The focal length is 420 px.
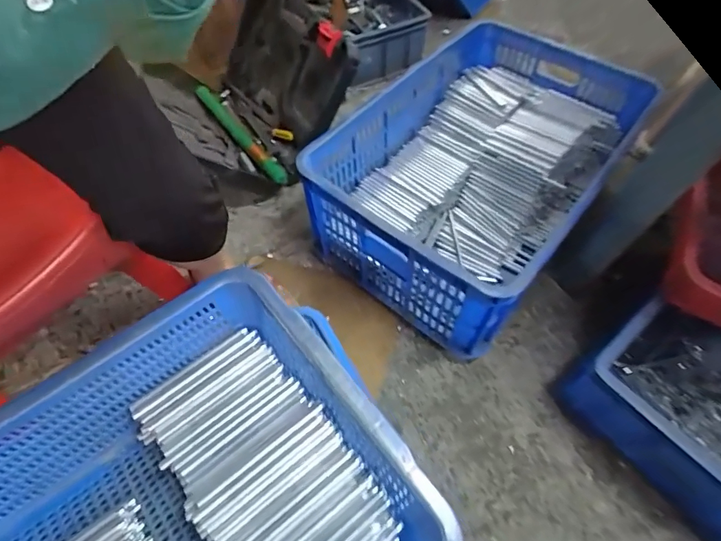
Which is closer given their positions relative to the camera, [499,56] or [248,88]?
[499,56]

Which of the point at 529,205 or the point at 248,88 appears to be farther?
the point at 248,88

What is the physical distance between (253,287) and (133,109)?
0.206 m

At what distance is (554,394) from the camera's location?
2.452 feet

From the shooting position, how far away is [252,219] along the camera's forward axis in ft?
3.241

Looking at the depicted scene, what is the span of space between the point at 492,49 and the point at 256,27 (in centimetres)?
59.4

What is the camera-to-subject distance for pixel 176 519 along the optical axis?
1.466 ft

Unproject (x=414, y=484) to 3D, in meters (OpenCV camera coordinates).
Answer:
(0.045, 0.177, 0.348)

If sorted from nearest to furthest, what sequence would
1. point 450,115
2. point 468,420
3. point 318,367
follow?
point 318,367
point 468,420
point 450,115

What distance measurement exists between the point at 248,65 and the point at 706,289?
112.2 centimetres

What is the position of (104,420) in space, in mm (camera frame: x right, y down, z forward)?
(-274, 161, 452)

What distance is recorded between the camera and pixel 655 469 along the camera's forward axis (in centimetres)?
62.5

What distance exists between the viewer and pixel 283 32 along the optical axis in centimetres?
101.4

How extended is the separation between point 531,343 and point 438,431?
0.815ft

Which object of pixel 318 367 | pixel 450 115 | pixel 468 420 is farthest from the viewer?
pixel 450 115

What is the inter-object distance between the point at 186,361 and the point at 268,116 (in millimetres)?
805

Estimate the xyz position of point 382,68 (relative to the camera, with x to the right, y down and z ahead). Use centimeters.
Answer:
(6.3, -58.2, 121.2)

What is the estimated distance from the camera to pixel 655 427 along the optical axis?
559 millimetres

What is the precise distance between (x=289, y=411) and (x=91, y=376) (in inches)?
7.79

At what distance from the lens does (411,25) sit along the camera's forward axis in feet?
4.000

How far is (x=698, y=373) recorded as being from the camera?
2.564 ft

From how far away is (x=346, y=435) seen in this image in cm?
41.8
